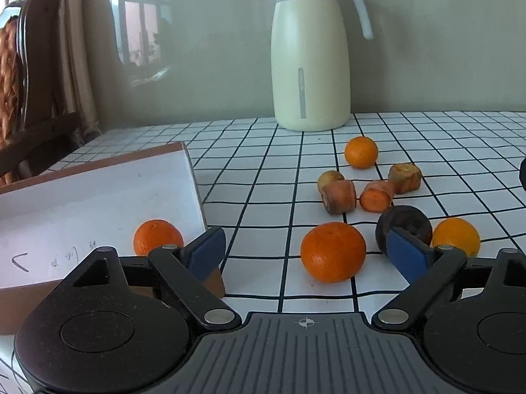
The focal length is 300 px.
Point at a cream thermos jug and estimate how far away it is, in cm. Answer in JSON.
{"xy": [310, 50], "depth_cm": 42.7}
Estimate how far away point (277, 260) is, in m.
0.209
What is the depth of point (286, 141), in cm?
44.3
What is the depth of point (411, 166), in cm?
28.9
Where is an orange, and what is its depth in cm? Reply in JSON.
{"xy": [334, 248], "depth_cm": 17.4}
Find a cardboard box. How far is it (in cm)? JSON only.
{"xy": [151, 182], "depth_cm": 31.7}
